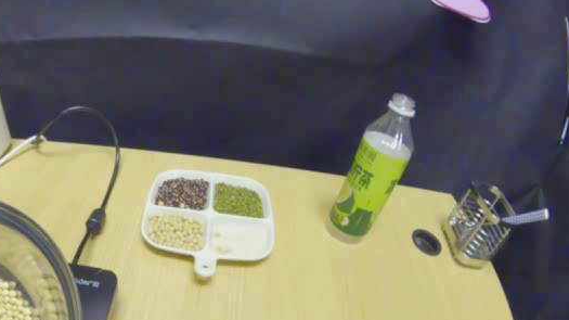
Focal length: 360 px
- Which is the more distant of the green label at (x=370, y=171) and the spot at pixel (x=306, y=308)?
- The green label at (x=370, y=171).
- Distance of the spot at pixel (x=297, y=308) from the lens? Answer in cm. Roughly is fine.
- 35 cm.
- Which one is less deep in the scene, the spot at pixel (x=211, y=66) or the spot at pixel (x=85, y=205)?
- The spot at pixel (x=85, y=205).
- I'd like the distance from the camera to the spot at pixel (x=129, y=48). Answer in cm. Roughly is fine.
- 52 cm.
